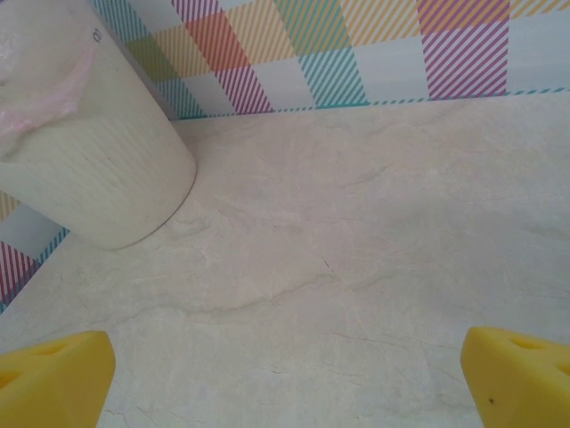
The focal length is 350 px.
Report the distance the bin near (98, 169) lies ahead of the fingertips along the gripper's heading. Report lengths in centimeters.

33.9cm

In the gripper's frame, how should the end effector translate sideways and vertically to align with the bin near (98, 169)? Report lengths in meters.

left by 0.227m / down by 0.066m

